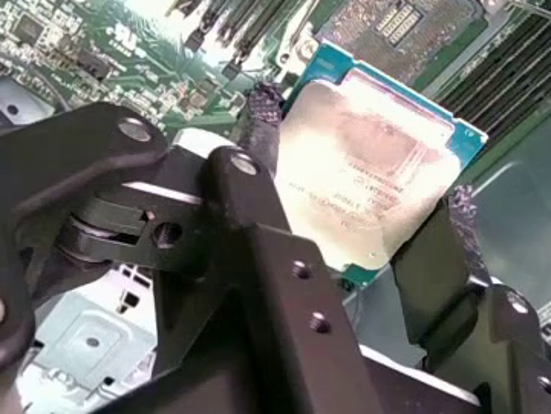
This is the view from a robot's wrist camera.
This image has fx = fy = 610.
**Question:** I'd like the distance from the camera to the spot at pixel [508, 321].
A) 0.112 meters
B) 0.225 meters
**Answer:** A

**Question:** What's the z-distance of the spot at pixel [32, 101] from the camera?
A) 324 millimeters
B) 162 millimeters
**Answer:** A

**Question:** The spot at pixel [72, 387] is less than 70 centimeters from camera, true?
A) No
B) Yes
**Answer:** B

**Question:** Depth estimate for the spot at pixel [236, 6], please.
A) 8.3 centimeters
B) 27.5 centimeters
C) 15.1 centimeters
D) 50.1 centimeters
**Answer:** B

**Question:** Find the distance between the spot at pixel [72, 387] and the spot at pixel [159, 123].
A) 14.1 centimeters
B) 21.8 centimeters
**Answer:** A

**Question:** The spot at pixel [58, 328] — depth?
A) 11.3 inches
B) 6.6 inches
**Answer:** A

